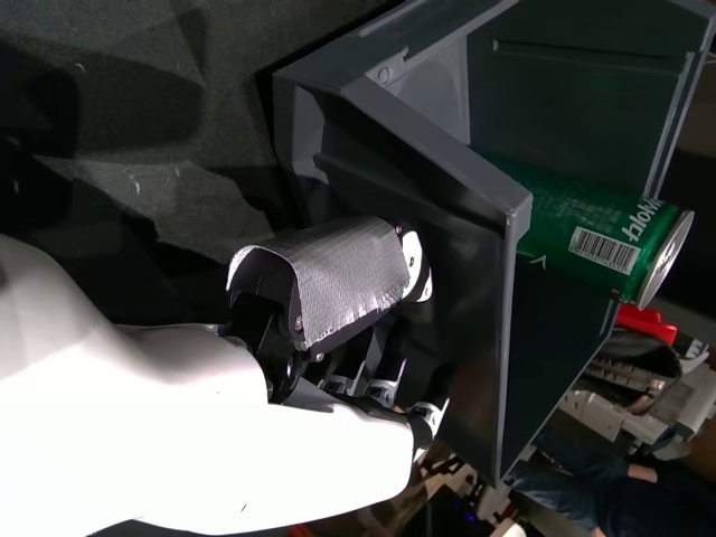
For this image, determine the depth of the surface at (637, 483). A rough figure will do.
The depth is 1.8 m.

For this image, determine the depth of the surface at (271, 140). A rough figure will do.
The depth is 0.2 m.

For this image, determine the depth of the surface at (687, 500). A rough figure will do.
The depth is 1.7 m.

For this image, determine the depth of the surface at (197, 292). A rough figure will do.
The depth is 0.2 m.

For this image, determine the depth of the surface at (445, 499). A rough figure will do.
The depth is 2.8 m.

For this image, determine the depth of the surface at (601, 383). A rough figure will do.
The depth is 1.2 m.

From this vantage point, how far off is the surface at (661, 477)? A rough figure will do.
1.8 m, roughly.

